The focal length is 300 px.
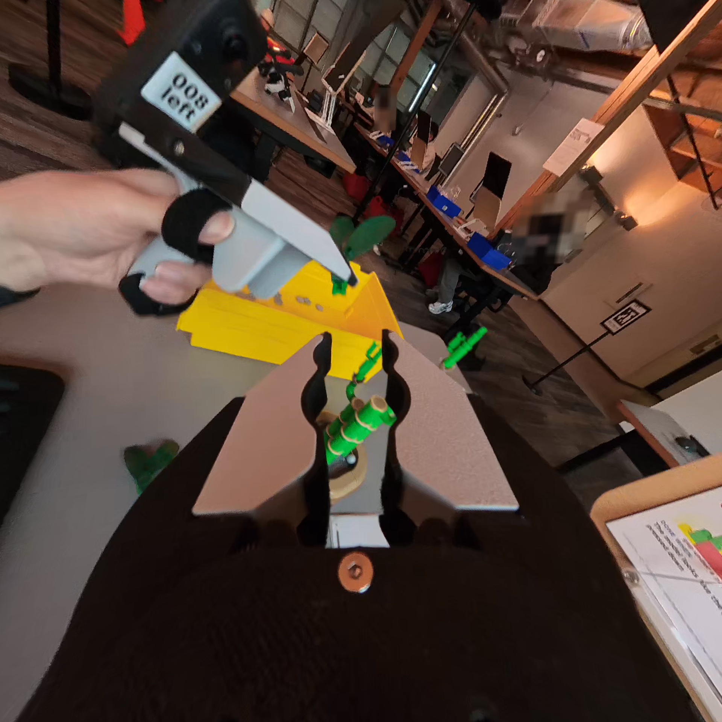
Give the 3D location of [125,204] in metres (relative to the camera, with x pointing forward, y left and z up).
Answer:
(0.160, 0.125, 0.083)

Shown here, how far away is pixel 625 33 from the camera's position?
9.372 ft

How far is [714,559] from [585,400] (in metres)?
4.35

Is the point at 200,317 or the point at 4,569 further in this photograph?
the point at 200,317

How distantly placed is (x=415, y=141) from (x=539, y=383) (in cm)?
284.5

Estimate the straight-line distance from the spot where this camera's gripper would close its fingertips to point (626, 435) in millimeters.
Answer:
1964

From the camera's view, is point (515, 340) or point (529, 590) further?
point (515, 340)

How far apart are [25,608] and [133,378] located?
0.612 feet

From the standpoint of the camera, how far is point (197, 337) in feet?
1.19

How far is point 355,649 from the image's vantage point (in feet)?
0.14

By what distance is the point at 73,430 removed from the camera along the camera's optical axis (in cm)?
25.7

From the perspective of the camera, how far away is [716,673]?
261mm

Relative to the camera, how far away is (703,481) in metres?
0.32

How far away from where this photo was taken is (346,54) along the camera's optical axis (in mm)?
1518

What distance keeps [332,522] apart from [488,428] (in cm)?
29.4

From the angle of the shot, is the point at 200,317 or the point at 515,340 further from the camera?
the point at 515,340

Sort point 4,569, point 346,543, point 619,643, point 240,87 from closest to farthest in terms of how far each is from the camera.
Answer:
point 619,643 < point 4,569 < point 346,543 < point 240,87

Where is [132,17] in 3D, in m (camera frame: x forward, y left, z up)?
(3.045, 2.296, 3.453)

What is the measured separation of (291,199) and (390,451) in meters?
3.30

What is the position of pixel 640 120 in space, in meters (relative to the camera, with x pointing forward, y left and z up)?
(4.656, -4.303, 3.696)

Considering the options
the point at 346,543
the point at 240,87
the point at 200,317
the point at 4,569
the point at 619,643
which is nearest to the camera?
the point at 619,643

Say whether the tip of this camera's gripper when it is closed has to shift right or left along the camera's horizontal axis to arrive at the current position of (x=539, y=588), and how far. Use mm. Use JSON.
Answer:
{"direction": "right", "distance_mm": 30}

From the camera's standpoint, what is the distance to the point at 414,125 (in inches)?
149.15

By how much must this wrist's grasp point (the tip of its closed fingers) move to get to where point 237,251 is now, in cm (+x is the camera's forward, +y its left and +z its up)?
(1.4, 6.7, 4.7)

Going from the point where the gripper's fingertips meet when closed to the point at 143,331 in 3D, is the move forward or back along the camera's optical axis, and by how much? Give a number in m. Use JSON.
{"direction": "forward", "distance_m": 0.200}

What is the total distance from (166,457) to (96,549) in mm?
75

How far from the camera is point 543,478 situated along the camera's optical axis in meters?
0.07
